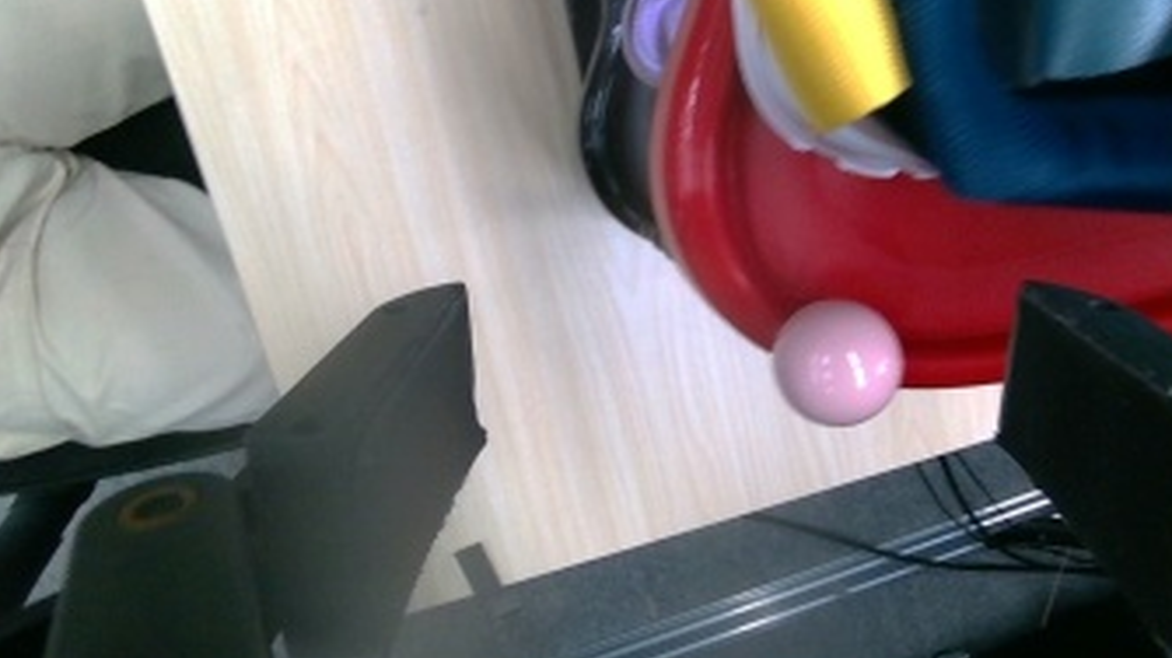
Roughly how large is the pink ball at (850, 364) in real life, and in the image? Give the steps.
Actual span ≈ 3.1 cm
Opposite edges: (774, 364), (904, 364)
Apparent span = 904 - 774 = 130 px
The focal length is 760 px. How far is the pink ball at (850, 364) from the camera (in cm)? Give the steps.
Depth = focal length · actual span / apparent span = 760 · 3.1 / 130 = 18.1 cm
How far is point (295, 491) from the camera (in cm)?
6.7
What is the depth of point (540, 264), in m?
0.51
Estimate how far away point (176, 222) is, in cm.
56.2
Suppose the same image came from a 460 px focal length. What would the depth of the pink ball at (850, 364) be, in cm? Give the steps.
Depth = focal length · actual span / apparent span = 460 · 3.1 / 130 = 11.0 cm
